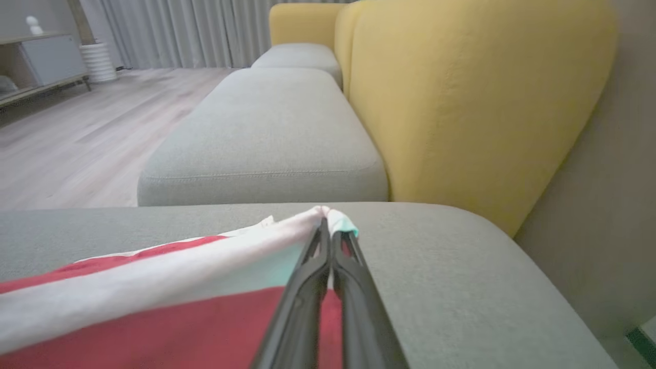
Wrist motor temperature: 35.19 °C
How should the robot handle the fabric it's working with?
Keep a firm pinch on the cloth and lift it slowly so it doesn't slip out or snag on the seat.

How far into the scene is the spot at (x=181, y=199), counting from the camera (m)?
0.532

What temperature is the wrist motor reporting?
The wrist motor is reporting 35.19 °C.

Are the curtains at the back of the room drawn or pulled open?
The part of the curtains in view is drawn across.

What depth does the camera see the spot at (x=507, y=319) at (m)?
0.248

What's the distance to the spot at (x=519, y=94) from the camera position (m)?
0.396

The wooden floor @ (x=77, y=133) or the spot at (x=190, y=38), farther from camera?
spot at (x=190, y=38)

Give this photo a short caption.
Gripper pinching striped cloth over a grey and yellow sofa

